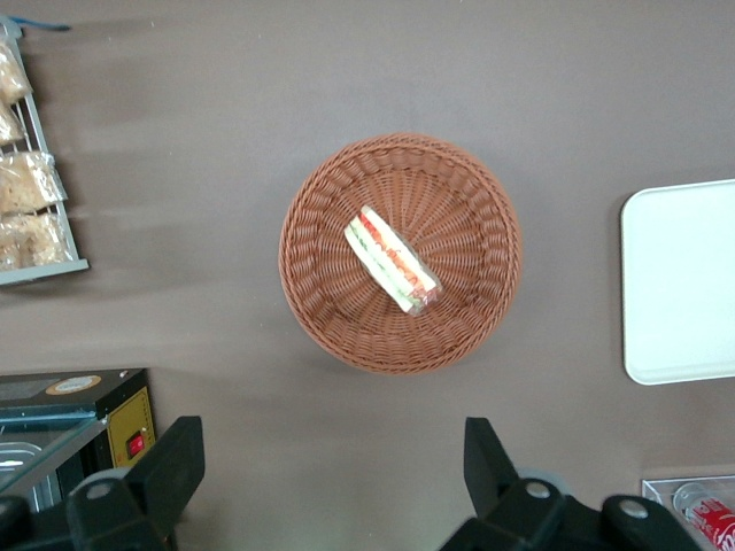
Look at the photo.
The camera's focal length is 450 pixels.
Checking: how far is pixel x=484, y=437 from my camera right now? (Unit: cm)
12.9 cm
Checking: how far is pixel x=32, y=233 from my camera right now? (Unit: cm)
56.1 cm
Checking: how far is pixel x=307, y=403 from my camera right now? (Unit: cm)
63.1 cm
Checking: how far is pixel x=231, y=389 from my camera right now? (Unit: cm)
63.1 cm
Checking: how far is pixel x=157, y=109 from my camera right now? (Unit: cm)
57.4 cm
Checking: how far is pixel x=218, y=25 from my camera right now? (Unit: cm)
55.6 cm
